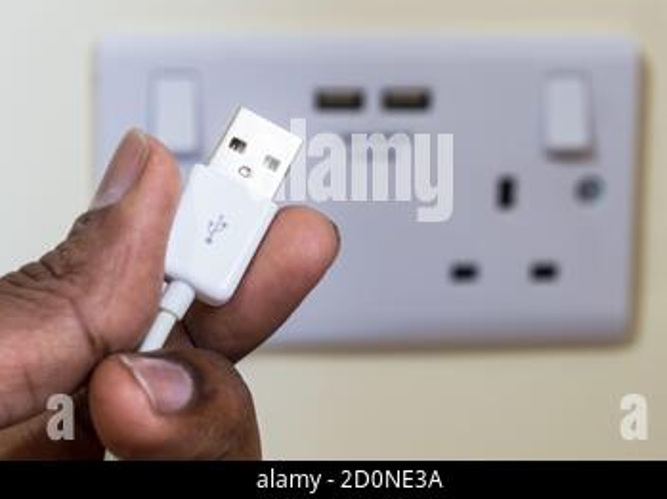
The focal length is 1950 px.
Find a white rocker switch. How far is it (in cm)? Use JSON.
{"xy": [176, 111], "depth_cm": 49.7}
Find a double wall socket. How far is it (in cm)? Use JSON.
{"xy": [436, 134], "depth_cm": 50.5}
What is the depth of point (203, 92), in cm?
50.0
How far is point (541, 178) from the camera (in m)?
0.511
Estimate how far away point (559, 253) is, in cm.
51.7
